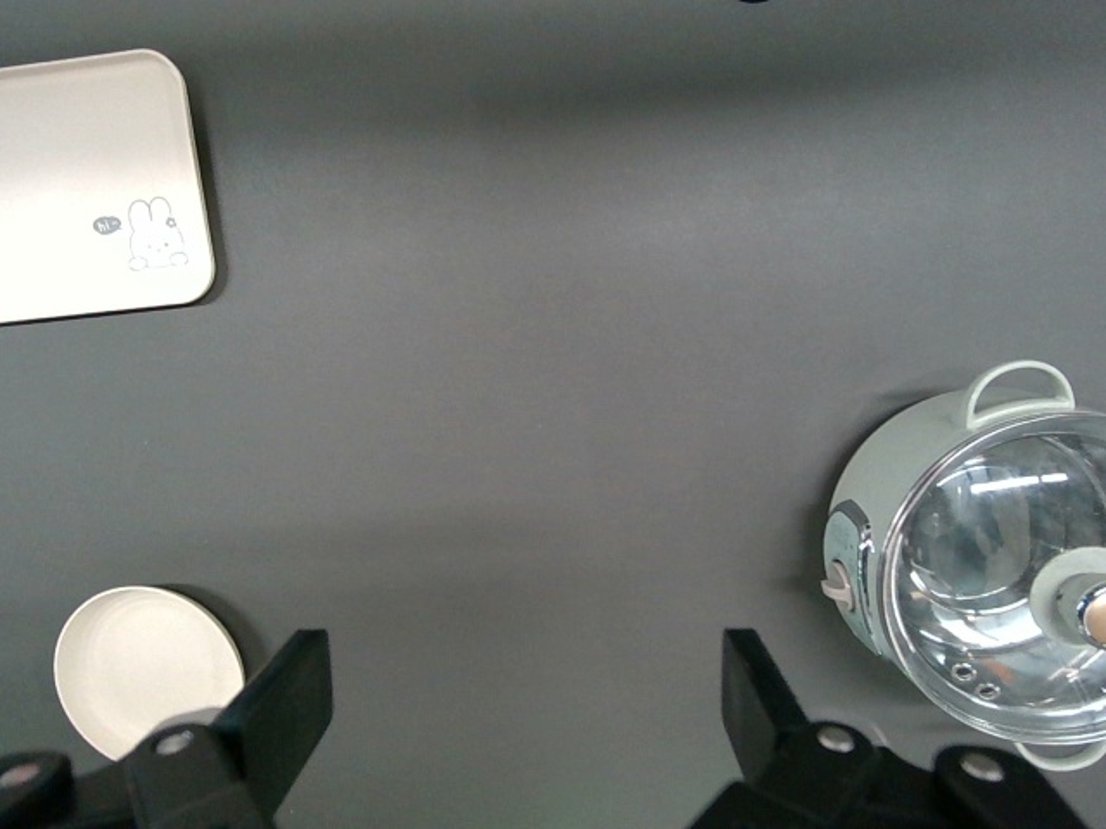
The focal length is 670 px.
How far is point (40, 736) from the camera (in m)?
0.716
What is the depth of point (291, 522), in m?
0.649
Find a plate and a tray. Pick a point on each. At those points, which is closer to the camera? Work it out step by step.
Plate: pixel (147, 672), depth ≈ 68.4 cm
Tray: pixel (95, 182), depth ≈ 61.1 cm
Comparison: 61.1 < 68.4
Closer: tray
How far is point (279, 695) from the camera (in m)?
0.126
